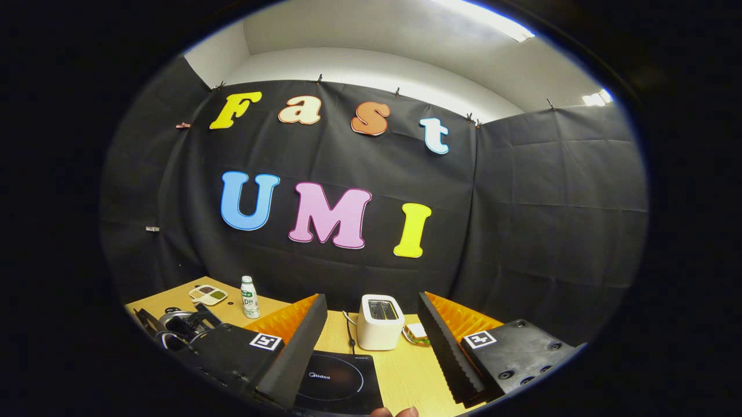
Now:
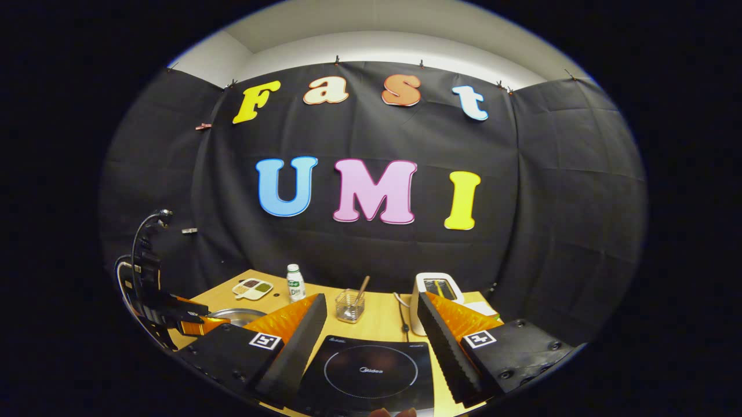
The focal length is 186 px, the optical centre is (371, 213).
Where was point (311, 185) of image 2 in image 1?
[270, 203]
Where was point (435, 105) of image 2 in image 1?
[399, 136]
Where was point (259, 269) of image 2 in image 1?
[215, 277]
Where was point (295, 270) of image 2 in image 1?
[249, 281]
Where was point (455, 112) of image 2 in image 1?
[417, 144]
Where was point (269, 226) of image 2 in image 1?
[227, 237]
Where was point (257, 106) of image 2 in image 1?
[235, 115]
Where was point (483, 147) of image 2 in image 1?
[438, 180]
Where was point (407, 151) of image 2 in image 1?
[364, 180]
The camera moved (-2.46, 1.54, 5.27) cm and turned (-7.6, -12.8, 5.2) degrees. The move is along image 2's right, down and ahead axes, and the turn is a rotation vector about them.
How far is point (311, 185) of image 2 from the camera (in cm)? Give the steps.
Match in image 1: (270, 203)
Lens distortion: too large to triangulate
Depth by eye ≈ 85.0 cm
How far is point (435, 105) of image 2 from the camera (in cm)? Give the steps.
Match in image 1: (399, 136)
Lens distortion: too large to triangulate
Depth by eye ≈ 85.2 cm
